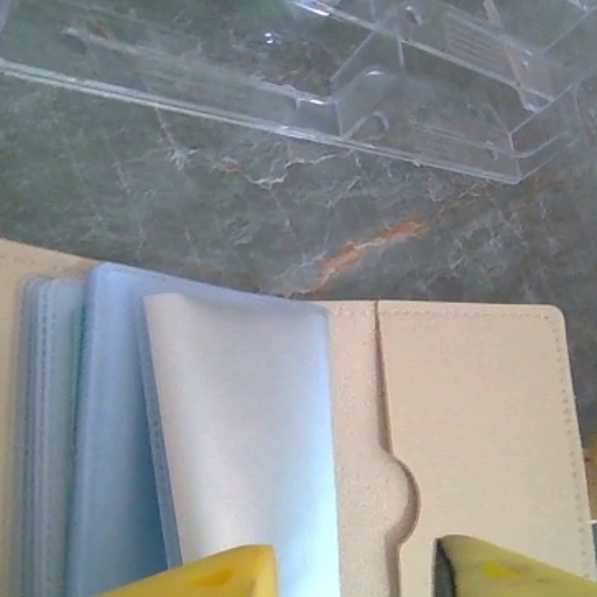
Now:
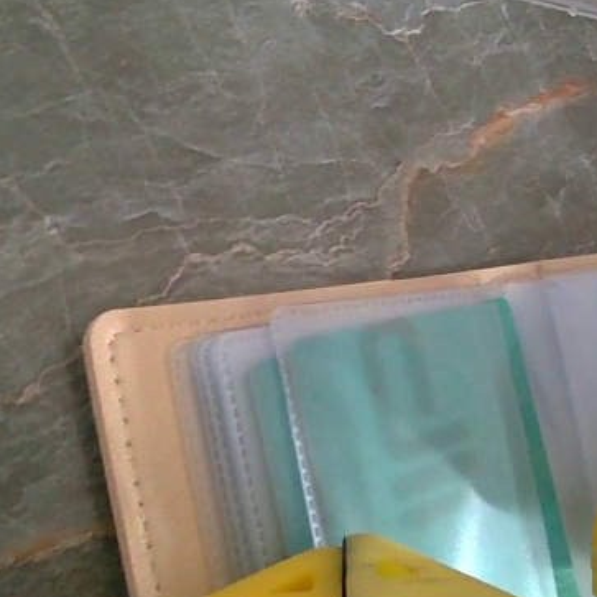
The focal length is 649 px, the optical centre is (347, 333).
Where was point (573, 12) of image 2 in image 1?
[417, 162]
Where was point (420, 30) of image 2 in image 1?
[282, 179]
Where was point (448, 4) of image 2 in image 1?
[308, 157]
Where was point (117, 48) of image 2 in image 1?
[17, 198]
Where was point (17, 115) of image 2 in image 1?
out of view
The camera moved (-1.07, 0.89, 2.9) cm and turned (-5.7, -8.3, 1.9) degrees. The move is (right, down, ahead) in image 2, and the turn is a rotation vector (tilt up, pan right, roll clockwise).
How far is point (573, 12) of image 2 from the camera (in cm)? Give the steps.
In image 1: (417, 162)
Lens distortion: small
Corrected for the turn = (417, 162) rotated by (5.7, 8.3, -1.9) degrees = (511, 81)
Disparity in y = 81 − 12 = 69 px
Pixels from centre = 81 − 333 = -252 px
Depth = (focal length × move down − pixels from centre × move ahead) ÷ disparity = (649 × 0.89 − (-252) × 2.9) ÷ 69 = (577.61 − (-730.8)) ÷ 69 = 1308.41 ÷ 69 = 19.0 cm
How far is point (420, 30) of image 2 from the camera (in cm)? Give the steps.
In image 1: (282, 179)
Lens distortion: small
Corrected for the turn = (282, 179) rotated by (5.7, 8.3, -1.9) degrees = (370, 110)
Disparity in y = 110 − 30 = 80 px
Pixels from centre = 110 − 333 = -223 px
Depth = (focal length × move down − pixels from centre × move ahead) ÷ disparity = (649 × 0.89 − (-223) × 2.9) ÷ 80 = (577.61 − (-646.7)) ÷ 80 = 1224.31 ÷ 80 = 15.3 cm
